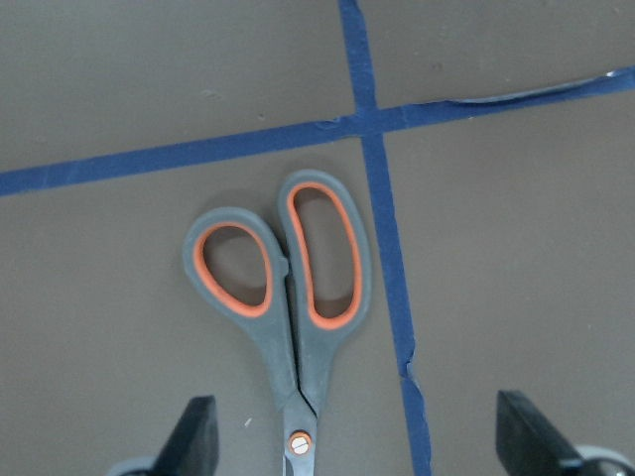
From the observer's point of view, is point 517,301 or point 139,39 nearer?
point 139,39

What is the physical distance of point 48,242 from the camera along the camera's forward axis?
20.0 cm

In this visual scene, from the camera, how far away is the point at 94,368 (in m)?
0.207

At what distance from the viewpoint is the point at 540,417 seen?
0.125 meters

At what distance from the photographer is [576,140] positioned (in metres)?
0.204

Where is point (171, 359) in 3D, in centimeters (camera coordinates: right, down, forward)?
(-6.7, 5.4, 20.8)

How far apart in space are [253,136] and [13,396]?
0.524 feet

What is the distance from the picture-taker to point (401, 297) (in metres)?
0.210

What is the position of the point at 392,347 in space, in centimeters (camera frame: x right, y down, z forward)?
(3.4, 5.0, 21.2)

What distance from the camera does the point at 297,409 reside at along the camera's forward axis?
0.686 feet

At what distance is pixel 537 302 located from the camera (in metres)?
0.212

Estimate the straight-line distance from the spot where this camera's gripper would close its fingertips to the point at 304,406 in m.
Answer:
0.055

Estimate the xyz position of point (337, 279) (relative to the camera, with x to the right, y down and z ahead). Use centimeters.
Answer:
(0.9, 1.8, 20.7)

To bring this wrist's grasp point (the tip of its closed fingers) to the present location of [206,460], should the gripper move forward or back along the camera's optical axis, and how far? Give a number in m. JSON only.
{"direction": "back", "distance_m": 0.028}

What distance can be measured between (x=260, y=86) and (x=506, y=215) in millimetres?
122

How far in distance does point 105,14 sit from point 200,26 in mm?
39

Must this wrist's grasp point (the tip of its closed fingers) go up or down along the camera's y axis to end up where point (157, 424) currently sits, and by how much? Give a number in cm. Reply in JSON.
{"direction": "down", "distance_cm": 2.8}

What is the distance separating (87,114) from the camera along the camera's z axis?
0.194 meters

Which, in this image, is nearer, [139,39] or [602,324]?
[139,39]

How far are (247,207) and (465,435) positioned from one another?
148mm

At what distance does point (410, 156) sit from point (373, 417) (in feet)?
0.400

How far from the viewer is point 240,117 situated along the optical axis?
19.7 cm

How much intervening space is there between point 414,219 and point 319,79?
0.073 metres

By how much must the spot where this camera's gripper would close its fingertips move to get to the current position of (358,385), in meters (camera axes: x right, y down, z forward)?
(0.006, 0.010, 0.053)
